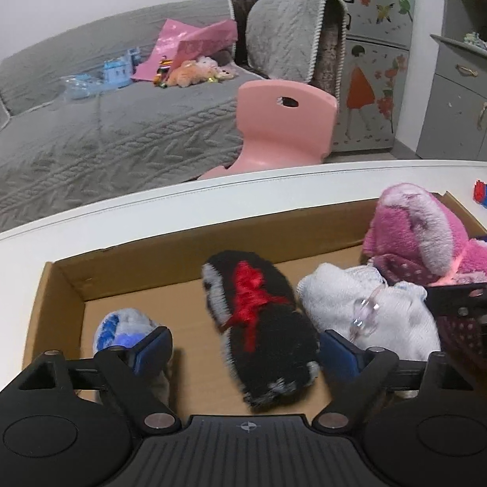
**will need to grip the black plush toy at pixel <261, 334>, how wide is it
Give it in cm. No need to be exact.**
I'd put it at 4 cm.

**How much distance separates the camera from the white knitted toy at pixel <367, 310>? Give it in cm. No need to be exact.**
Its depth is about 14 cm.

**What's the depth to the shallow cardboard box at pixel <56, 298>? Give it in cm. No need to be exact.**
Roughly 16 cm.

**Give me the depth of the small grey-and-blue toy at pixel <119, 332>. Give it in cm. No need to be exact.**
Roughly 14 cm from the viewpoint.

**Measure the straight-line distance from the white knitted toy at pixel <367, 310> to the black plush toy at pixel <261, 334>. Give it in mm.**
Straight line: 57 mm.

